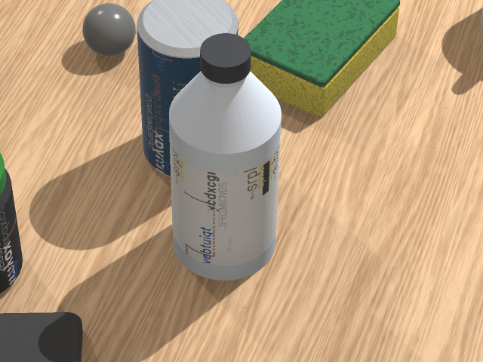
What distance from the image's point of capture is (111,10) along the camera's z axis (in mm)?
1083

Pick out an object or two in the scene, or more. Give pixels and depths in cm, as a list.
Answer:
- bottle (224, 164): 88.0 cm
- sponge (319, 47): 106.2 cm

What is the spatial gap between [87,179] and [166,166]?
57mm

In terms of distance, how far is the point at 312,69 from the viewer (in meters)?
1.047

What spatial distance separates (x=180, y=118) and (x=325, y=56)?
20.6 centimetres

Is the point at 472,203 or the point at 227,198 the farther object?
the point at 472,203

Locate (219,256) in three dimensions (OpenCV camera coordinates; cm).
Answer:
(-1.4, 4.9, 94.2)

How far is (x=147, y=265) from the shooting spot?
967mm

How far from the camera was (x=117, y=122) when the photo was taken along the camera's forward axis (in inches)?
41.69

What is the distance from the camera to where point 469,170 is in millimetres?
1031

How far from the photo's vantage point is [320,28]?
1077 mm

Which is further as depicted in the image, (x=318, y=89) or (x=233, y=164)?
(x=318, y=89)

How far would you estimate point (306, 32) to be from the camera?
3.523ft

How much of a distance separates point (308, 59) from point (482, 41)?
0.508 feet

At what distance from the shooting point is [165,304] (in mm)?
946

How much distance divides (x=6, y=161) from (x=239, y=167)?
221 millimetres

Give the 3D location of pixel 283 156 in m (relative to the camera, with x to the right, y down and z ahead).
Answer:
(0.030, -0.017, 1.038)

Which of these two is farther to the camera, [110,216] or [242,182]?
[110,216]
